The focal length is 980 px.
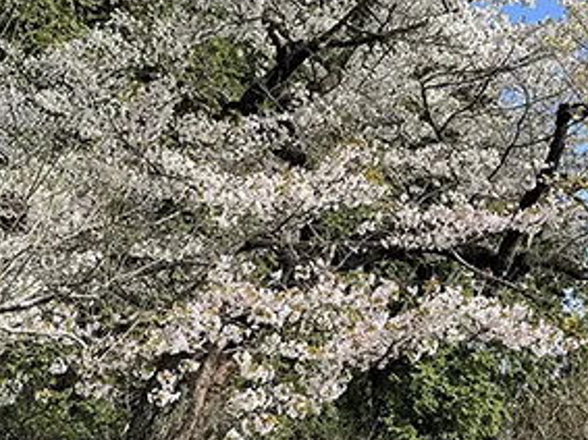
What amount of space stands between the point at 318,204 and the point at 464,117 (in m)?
3.17

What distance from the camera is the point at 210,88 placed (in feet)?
36.9

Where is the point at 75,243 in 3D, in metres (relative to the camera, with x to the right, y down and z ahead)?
(-1.25, 0.14, 5.71)

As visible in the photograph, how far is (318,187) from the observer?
771cm

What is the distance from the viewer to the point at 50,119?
969 cm

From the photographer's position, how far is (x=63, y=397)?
1170cm

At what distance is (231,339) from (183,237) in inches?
33.8

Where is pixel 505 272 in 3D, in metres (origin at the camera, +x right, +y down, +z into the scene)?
(1.86, 0.46, 8.45)

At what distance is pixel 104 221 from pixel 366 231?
2.70 m

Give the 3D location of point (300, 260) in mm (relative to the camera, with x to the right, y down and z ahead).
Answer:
(55, 332, 8004)

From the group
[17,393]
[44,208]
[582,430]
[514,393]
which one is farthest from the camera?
[514,393]

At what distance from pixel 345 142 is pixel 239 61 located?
19.1 ft

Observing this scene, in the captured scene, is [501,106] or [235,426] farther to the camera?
[501,106]

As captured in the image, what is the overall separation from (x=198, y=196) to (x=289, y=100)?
74.3 inches

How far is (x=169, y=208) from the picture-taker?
8.55 m

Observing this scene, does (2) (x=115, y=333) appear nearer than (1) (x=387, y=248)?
Yes

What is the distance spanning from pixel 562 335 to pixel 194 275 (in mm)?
2885

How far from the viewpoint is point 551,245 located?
10.7 m

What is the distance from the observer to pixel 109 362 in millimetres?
6851

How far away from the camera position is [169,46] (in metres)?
10.2

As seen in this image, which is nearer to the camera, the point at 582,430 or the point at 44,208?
the point at 44,208

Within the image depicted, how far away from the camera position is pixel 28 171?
6.25 m

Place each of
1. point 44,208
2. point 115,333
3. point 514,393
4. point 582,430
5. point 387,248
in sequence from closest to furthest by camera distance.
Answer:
1. point 44,208
2. point 115,333
3. point 387,248
4. point 582,430
5. point 514,393
